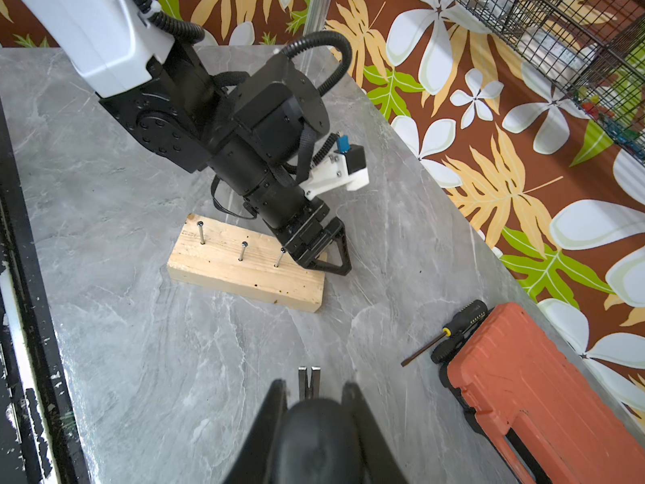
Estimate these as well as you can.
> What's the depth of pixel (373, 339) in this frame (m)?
Roughly 0.41 meters.
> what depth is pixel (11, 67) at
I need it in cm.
Roughly 42 centimeters.
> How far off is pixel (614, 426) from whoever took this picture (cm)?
Roughly 41 centimeters.
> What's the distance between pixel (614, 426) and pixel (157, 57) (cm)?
Roughly 69 centimeters.
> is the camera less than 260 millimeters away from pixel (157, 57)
Yes.
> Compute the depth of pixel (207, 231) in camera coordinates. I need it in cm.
Roughly 36 centimeters.
